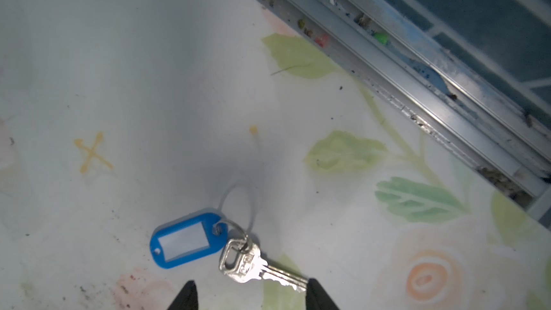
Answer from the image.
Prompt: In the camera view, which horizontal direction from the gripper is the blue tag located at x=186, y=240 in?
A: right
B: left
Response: B: left

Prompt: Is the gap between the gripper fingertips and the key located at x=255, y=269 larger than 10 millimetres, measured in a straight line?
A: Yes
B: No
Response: A: Yes

